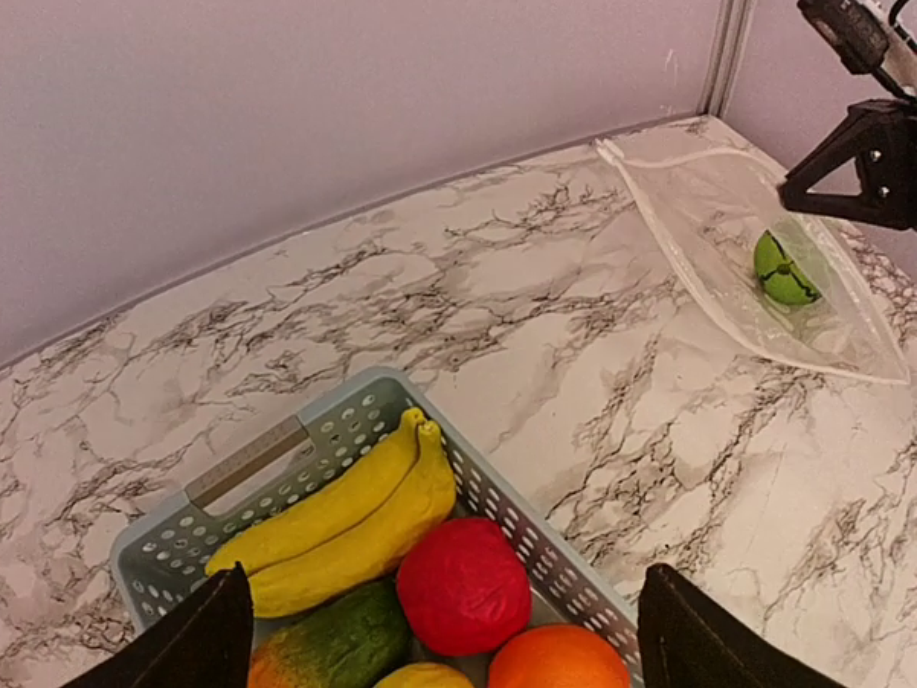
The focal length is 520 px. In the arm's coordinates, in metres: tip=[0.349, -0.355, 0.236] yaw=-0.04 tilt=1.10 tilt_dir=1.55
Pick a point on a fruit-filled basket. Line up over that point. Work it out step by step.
Fruit-filled basket: at (162, 552)
Spot straight below the gripper: (461, 650)
Error right in the image ≈ -0.177 m
Error up in the image ≈ 0.045 m
Image right, in the arm's axes = (cos(yaw), sin(yaw)) = (cos(-0.04), sin(-0.04)) = (0.999, -0.040)
Image up, in the arm's axes = (-sin(yaw), cos(yaw)) = (0.040, 0.999)
Move = error right × image right + error up × image up = -0.177 × (0.999, -0.040) + 0.045 × (0.040, 0.999) = (-0.175, 0.052) m
Target = tip + move = (0.349, -0.355) + (-0.175, 0.052) = (0.174, -0.303) m
Distance to move = √((-0.175)² + 0.052²) = 0.183 m
Lined up already (within 0.02 m)? 0.183 ≥ 0.02, so no
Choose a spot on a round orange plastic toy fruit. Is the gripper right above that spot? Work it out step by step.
Round orange plastic toy fruit: at (553, 658)
Spot straight below the gripper: (461, 650)
Error right in the image ≈ 0.044 m
Error up in the image ≈ -0.007 m
Image right, in the arm's axes = (cos(yaw), sin(yaw)) = (cos(-0.04), sin(-0.04)) = (0.999, -0.040)
Image up, in the arm's axes = (-sin(yaw), cos(yaw)) = (0.040, 0.999)
Move = error right × image right + error up × image up = 0.044 × (0.999, -0.040) + (-0.007) × (0.040, 0.999) = (0.044, -0.009) m
Target = tip + move = (0.349, -0.355) + (0.044, -0.009) = (0.393, -0.364) m
Distance to move = √(0.044² + (-0.009)²) = 0.045 m
Lined up (within 0.02 m)? 0.045 ≥ 0.02, so no
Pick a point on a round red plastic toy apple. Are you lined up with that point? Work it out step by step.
Round red plastic toy apple: at (464, 589)
Spot straight below the gripper: (461, 650)
Error right in the image ≈ 0.003 m
Error up in the image ≈ 0.030 m
Image right, in the arm's axes = (cos(yaw), sin(yaw)) = (cos(-0.04), sin(-0.04)) = (0.999, -0.040)
Image up, in the arm's axes = (-sin(yaw), cos(yaw)) = (0.040, 0.999)
Move = error right × image right + error up × image up = 0.003 × (0.999, -0.040) + 0.030 × (0.040, 0.999) = (0.004, 0.030) m
Target = tip + move = (0.349, -0.355) + (0.004, 0.030) = (0.353, -0.325) m
Distance to move = √(0.004² + 0.030²) = 0.030 m
Lined up (within 0.02 m)? 0.030 ≥ 0.02, so no
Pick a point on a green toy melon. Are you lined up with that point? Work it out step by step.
Green toy melon: at (786, 284)
Spot straight below the gripper: (461, 650)
Error right in the image ≈ 0.302 m
Error up in the image ≈ 0.259 m
Image right, in the arm's axes = (cos(yaw), sin(yaw)) = (cos(-0.04), sin(-0.04)) = (0.999, -0.040)
Image up, in the arm's axes = (-sin(yaw), cos(yaw)) = (0.040, 0.999)
Move = error right × image right + error up × image up = 0.302 × (0.999, -0.040) + 0.259 × (0.040, 0.999) = (0.312, 0.247) m
Target = tip + move = (0.349, -0.355) + (0.312, 0.247) = (0.661, -0.108) m
Distance to move = √(0.312² + 0.247²) = 0.398 m
Lined up (within 0.02 m)? 0.398 ≥ 0.02, so no
